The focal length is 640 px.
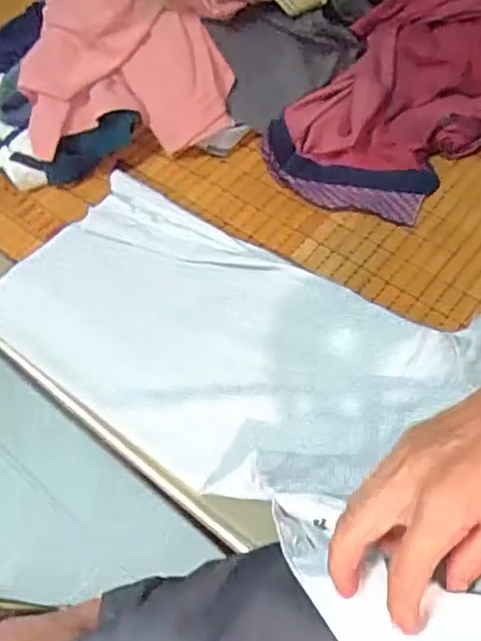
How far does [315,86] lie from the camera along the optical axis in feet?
2.44

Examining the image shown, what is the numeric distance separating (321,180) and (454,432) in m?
0.42

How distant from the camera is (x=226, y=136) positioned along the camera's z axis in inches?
28.50

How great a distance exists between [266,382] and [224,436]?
0.06 metres

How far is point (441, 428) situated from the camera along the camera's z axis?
1.121 ft

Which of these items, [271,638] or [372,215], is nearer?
[271,638]

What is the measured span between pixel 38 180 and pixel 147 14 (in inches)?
8.26

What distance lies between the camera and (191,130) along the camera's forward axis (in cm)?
71.2

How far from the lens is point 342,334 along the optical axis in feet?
1.88

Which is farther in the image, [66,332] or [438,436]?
[66,332]

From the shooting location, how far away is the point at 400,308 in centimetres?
59.7

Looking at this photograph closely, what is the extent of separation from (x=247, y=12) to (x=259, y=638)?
0.59 meters

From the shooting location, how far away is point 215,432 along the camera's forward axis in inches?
21.61

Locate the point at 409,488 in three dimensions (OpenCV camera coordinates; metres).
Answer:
(0.089, 0.088, 0.330)

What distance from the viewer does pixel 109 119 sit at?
0.71 metres

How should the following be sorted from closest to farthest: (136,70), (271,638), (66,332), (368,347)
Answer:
(271,638) → (368,347) → (66,332) → (136,70)

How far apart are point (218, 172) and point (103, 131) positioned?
0.13m

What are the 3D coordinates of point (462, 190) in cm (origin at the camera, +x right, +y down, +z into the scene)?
(23.5, -13.7, 66.4)

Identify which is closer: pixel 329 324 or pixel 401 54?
pixel 329 324

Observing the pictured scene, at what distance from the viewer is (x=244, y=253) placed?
640 mm

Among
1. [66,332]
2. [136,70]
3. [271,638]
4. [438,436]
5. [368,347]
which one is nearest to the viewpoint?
[438,436]

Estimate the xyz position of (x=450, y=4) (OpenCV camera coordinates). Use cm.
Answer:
(23.0, -34.6, 69.1)

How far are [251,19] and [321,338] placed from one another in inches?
14.05
